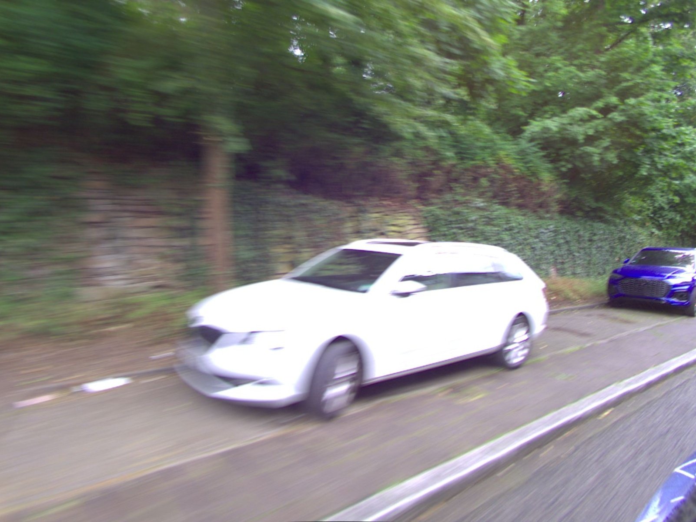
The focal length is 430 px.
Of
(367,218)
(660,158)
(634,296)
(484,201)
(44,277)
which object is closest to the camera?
(44,277)

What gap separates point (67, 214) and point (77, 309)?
1.31m

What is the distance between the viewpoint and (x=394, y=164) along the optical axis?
8.62m

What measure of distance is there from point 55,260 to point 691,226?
78.9 ft

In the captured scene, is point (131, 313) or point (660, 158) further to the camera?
point (660, 158)

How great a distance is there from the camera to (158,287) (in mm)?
6106

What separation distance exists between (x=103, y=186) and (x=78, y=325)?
5.99 feet

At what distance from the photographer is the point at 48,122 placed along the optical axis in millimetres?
5056

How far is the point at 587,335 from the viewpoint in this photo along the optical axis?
7.55 meters

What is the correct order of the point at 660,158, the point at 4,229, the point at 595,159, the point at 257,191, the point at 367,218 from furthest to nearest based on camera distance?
the point at 660,158 → the point at 595,159 → the point at 367,218 → the point at 257,191 → the point at 4,229

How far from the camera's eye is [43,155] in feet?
16.5

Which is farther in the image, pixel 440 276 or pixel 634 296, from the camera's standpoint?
pixel 634 296

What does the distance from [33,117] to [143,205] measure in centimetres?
164

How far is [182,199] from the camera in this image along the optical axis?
6.24 m

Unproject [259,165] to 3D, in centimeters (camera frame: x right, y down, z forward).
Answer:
(-155, -160, 748)

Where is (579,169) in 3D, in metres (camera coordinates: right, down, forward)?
(7.37, -2.79, 13.83)

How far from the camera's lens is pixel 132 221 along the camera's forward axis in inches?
229

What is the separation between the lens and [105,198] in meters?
5.65

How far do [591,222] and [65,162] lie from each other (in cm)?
1520

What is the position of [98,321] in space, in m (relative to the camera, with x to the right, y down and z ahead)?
(-2.93, 0.68, 5.02)

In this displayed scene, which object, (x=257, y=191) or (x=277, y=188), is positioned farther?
(x=277, y=188)

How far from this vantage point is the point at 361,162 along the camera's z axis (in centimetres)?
871

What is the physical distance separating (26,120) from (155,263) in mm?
2252
